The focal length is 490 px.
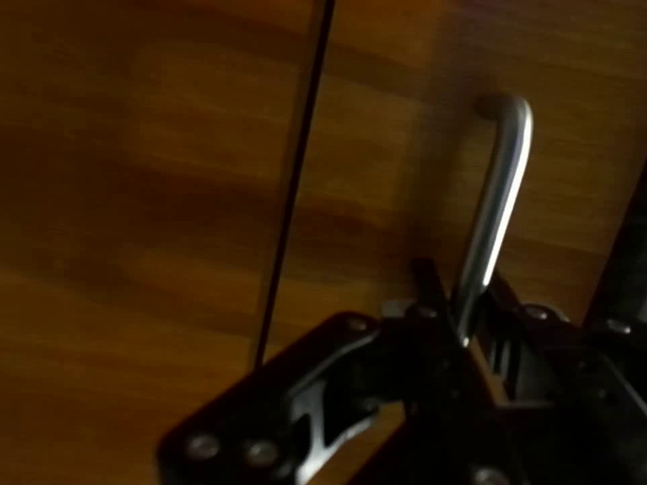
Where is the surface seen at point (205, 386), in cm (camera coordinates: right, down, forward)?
(-4.4, 5.5, 19.2)

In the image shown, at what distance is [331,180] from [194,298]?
6.4cm

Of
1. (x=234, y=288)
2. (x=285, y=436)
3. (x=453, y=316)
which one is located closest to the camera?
(x=285, y=436)

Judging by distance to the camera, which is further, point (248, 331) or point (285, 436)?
point (248, 331)

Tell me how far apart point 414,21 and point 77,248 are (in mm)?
131

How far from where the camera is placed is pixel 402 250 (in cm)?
17.1

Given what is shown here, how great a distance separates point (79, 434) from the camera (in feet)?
0.65

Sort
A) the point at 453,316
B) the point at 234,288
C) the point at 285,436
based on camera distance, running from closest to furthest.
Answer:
the point at 285,436, the point at 453,316, the point at 234,288

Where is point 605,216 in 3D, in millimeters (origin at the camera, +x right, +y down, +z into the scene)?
(99, -9, 165)

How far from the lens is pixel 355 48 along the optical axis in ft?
0.50

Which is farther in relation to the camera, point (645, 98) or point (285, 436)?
point (645, 98)

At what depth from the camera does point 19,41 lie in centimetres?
15.1

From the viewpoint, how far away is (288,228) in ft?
0.56

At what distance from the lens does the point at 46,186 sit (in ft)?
0.54

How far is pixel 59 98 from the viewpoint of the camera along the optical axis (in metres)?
0.16

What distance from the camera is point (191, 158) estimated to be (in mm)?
162

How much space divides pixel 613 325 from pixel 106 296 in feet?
0.52

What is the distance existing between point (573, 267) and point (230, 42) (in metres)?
0.14

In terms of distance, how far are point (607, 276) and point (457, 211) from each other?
0.06 meters

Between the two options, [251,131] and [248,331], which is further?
[248,331]

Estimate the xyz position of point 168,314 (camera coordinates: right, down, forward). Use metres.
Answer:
(-0.054, 0.026, 0.181)

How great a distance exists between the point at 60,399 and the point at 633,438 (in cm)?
19.0

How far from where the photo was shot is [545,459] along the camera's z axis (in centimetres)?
8.0
